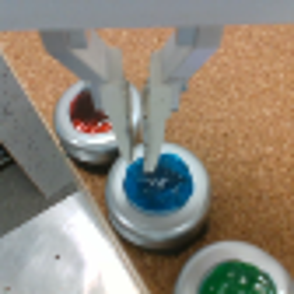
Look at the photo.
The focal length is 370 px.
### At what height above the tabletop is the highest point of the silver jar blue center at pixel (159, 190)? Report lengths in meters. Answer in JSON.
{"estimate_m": 0.049}

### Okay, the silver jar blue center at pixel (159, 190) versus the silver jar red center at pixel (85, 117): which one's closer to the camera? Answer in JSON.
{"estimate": "silver jar blue center"}

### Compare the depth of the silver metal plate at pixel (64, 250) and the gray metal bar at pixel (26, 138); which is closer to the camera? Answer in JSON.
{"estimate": "silver metal plate"}

